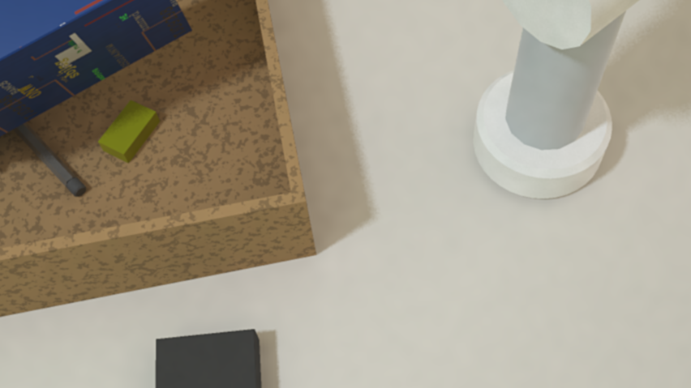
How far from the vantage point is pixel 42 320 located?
1.774ft

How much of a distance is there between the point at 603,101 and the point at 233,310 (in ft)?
0.881

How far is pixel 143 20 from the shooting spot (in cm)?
51.7

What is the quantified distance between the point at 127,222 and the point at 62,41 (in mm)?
132

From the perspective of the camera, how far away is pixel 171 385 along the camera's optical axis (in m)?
0.495

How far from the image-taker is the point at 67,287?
20.67 inches

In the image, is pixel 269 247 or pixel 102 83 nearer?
pixel 269 247

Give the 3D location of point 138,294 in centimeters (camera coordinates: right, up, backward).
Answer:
(-13.0, -6.3, -54.6)

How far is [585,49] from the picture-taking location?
45.0cm

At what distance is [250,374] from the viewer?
49.6cm

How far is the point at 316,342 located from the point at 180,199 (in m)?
0.134

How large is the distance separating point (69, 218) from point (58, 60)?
11.5 cm

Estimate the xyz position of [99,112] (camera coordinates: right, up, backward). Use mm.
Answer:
(-172, 57, -608)

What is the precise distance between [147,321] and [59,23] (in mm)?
187

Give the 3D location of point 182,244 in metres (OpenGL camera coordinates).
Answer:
(-0.094, -0.029, -0.503)

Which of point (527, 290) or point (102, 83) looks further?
point (102, 83)

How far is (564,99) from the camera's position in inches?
19.28

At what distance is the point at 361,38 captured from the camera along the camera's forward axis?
630 mm

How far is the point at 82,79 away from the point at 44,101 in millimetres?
28

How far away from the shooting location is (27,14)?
0.472 meters
